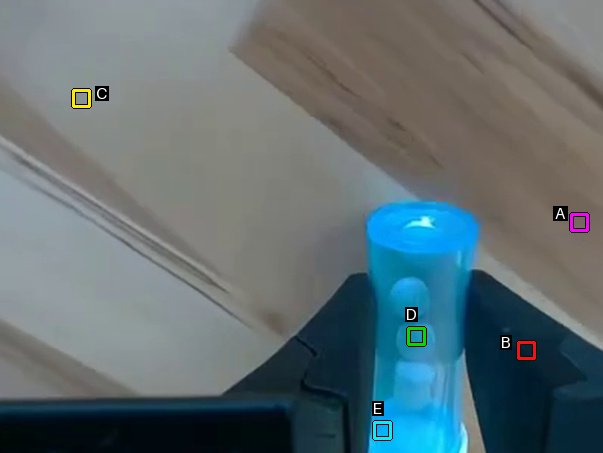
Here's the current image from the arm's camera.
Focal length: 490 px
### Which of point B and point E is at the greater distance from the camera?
Point E.

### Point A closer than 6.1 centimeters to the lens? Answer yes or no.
No.

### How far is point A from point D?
4.8 centimeters.

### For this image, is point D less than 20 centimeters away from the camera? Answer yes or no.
Yes.

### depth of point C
10.6 centimeters.

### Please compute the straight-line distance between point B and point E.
4.8 centimeters.

